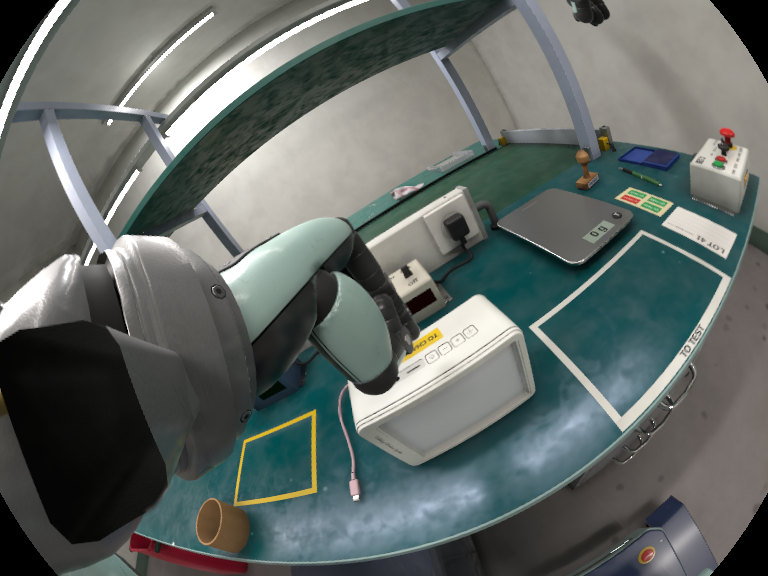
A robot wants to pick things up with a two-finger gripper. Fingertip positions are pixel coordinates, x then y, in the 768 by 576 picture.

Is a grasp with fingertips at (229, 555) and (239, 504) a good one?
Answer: Yes

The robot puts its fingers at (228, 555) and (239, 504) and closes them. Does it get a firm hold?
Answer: Yes

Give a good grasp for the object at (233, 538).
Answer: [[231, 555], [239, 504]]

